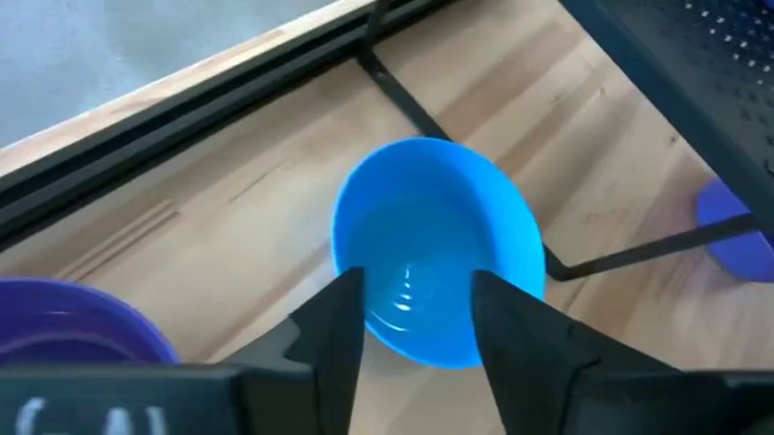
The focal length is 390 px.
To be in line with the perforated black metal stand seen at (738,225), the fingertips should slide 14.5 centimeters right.
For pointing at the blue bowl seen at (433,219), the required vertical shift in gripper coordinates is down.
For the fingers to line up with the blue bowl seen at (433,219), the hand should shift 1.6 centimeters right.
